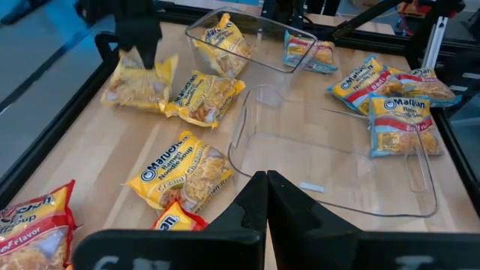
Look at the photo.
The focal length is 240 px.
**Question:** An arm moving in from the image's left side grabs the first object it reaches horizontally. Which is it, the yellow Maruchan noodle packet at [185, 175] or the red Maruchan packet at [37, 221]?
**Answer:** the red Maruchan packet

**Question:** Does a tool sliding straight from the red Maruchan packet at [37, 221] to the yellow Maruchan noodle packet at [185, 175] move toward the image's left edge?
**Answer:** no

